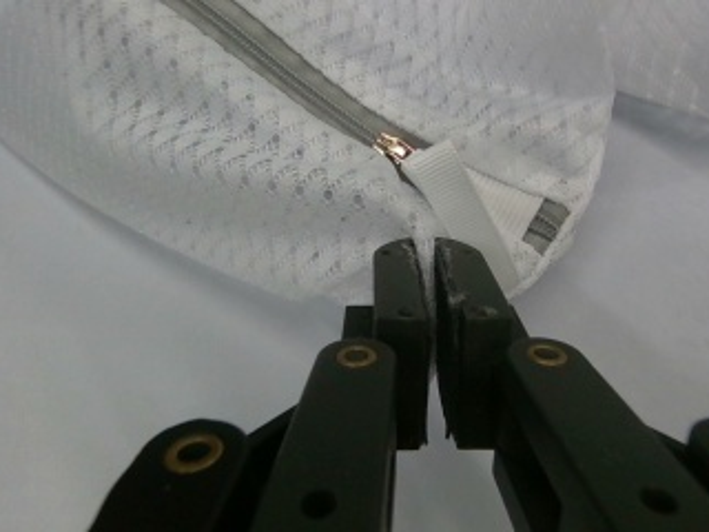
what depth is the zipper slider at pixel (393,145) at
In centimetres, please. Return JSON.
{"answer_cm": 12.7}

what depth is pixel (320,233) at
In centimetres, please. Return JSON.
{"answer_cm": 12.3}

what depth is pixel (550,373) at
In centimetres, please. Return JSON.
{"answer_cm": 6.3}

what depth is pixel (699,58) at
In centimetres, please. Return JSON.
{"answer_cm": 12.9}

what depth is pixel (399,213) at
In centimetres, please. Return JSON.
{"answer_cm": 11.4}

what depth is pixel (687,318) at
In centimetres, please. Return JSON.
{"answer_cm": 11.4}

